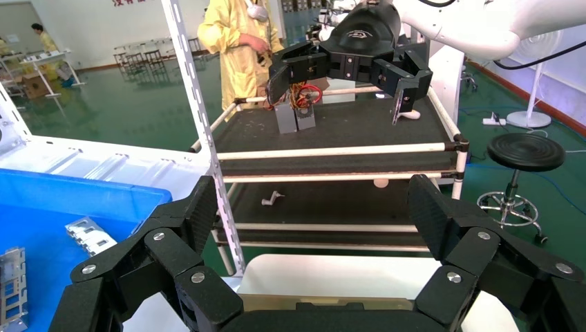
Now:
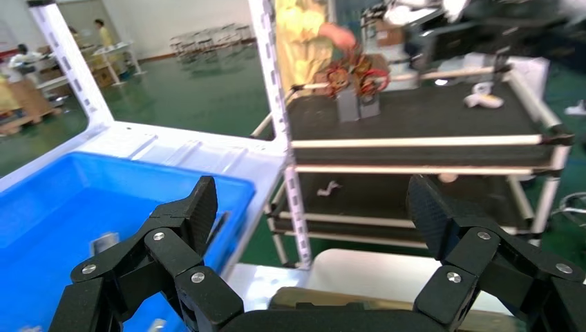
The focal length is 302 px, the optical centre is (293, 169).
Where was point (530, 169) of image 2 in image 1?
[440, 173]
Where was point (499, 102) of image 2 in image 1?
[417, 114]
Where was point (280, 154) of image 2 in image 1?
[205, 165]
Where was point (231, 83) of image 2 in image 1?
[179, 95]
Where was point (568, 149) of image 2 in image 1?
[466, 154]
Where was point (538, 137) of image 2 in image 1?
[444, 145]
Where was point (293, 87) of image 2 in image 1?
[235, 100]
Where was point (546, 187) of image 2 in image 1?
[455, 188]
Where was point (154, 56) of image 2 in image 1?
[95, 66]
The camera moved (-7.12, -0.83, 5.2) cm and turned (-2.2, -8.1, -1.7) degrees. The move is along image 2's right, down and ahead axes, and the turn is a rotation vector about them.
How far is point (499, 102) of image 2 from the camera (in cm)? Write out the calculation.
Match in image 1: (417, 114)
Lens distortion: small
Corrected for the turn = (417, 114) rotated by (2.2, 8.1, 1.7) degrees = (474, 102)
Disparity in x = 474 − 499 = -25 px
Pixels from centre = 474 − 293 = 181 px
Depth = (focal length × move right − pixels from centre × move ahead) / disparity = (302 × (-7.12) − 181 × 5.2) / (-25) = (-2150.24 − 941.2) / (-25) = -3091.44 / (-25) = 123.7 cm
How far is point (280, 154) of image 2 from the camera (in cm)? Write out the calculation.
Match in image 1: (205, 165)
Lens distortion: small
Corrected for the turn = (205, 165) rotated by (2.2, 8.1, 1.7) degrees = (250, 152)
Disparity in x = 250 − 280 = -30 px
Pixels from centre = 250 − 293 = -43 px
Depth = (focal length × move right − pixels from centre × move ahead) / disparity = (302 × (-7.12) − (-43) × 5.2) / (-30) = (-2150.24 − (-223.6)) / (-30) = -1926.64 / (-30) = 64.2 cm
